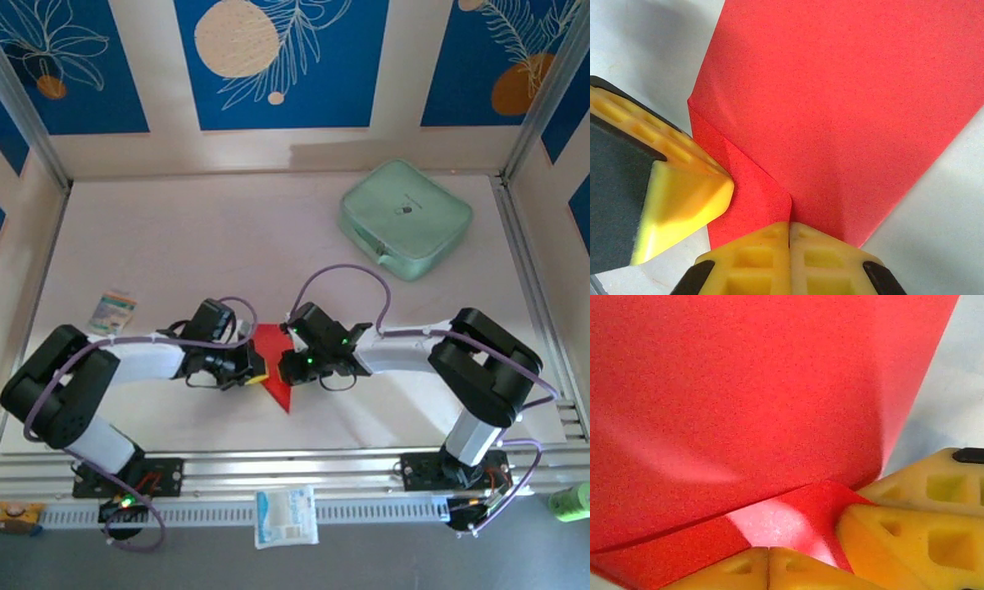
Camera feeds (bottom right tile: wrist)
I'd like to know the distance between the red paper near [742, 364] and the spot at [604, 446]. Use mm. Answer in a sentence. The red paper near [742, 364] and the spot at [604, 446] are 26 millimeters apart.
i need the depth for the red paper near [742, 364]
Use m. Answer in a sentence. In camera coordinates, the red paper near [742, 364] has a depth of 0.066 meters.
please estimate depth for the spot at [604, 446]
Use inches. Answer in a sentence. Seen from the camera, the spot at [604, 446] lies at a depth of 2.1 inches.
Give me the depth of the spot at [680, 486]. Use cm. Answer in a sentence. The spot at [680, 486] sits 6.8 centimeters from the camera.
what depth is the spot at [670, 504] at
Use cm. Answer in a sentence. Measured from the camera, the spot at [670, 504] is 6.7 centimeters away.
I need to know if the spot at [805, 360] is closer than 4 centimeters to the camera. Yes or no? No
